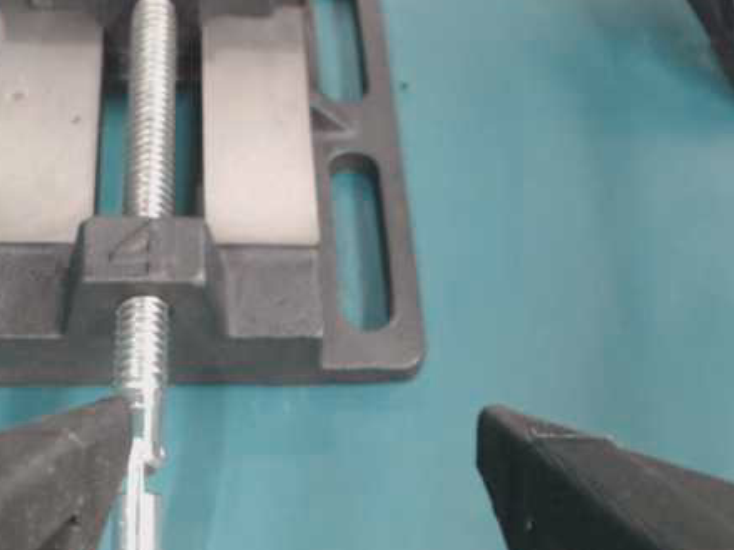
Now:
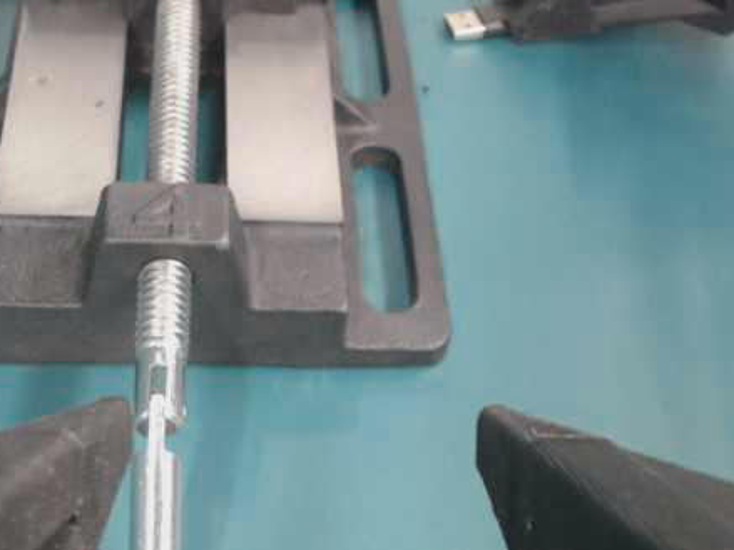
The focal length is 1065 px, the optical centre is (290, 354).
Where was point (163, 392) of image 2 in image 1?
[141, 435]
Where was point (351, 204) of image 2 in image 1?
[328, 219]
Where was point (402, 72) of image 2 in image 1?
[380, 73]
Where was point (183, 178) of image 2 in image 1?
[159, 207]
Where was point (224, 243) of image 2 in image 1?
[200, 280]
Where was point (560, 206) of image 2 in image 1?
[537, 210]
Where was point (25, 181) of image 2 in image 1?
[4, 206]
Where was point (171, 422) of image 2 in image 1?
[149, 464]
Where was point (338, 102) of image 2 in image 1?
[315, 111]
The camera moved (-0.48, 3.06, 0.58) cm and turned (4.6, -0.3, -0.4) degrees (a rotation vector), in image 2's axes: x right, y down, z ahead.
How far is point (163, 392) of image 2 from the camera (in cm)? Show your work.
In image 1: (141, 435)
Lens distortion: small
Without the rotation = (141, 435) rotated by (-4.6, 0.3, 0.4) degrees = (144, 521)
Shift in y = 521 - 392 = 129 px
Pixels from centre = 521 - 354 = 167 px
Depth = (focal length × move down - pixels from centre × move ahead) / shift = (1065 × 3.06 - 167 × 0.58) / 129 = (3258.9 - 96.86) / 129 = 3162.04 / 129 = 24.5 cm
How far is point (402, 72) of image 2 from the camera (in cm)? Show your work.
In image 1: (380, 73)
Lens distortion: small
Without the rotation = (380, 73) rotated by (-4.6, 0.3, 0.4) degrees = (386, 163)
Shift in y = 163 - 72 = 91 px
Pixels from centre = 163 - 354 = -191 px
Depth = (focal length × move down - pixels from centre × move ahead) / shift = (1065 × 3.06 - (-191) × 0.58) / 91 = (3258.9 - (-110.78)) / 91 = 3369.68 / 91 = 37.0 cm
